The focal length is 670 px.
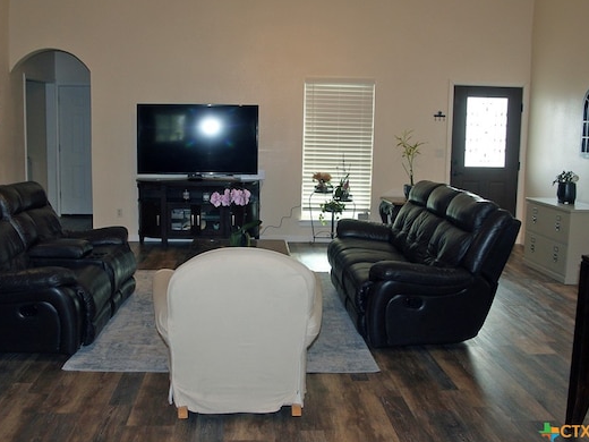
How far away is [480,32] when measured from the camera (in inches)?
348

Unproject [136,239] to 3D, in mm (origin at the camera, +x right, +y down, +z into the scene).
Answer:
(-2108, 249, 8896)

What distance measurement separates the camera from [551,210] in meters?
7.09

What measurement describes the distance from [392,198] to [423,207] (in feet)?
8.41

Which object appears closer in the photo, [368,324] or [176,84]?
[368,324]

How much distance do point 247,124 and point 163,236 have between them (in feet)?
5.89

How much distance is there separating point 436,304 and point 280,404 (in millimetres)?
1538

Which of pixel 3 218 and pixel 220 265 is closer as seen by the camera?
pixel 220 265

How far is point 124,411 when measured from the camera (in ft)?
11.8

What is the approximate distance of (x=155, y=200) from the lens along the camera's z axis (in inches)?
334

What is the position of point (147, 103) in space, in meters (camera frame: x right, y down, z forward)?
(-1.91, -1.52, 8.66)

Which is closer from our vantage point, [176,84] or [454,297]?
[454,297]

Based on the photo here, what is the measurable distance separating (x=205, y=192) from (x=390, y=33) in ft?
10.4

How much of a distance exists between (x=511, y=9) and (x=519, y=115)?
1.37 metres

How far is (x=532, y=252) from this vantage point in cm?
755

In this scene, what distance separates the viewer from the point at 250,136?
8663mm

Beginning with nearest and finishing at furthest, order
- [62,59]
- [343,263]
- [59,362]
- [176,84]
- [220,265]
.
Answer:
[220,265] < [59,362] < [343,263] < [176,84] < [62,59]

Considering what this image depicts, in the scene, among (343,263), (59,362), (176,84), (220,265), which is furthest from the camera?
(176,84)

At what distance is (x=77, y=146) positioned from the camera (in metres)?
11.0

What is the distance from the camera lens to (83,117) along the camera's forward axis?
10897mm

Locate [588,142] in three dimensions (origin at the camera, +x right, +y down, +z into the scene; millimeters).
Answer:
(3170, -850, 7333)

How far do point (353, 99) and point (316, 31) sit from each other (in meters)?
1.00

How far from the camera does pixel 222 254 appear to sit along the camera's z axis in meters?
3.13
